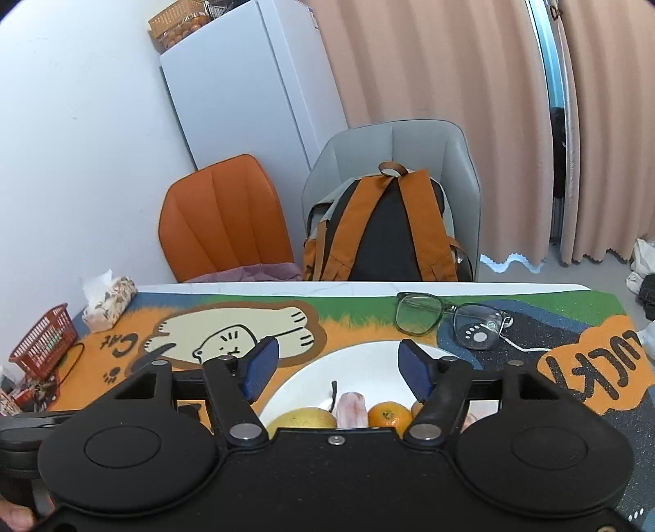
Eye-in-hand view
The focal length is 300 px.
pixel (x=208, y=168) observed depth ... 41.1 inches
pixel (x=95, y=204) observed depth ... 28.9 inches
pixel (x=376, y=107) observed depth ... 48.9 inches
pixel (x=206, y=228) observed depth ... 41.1 inches
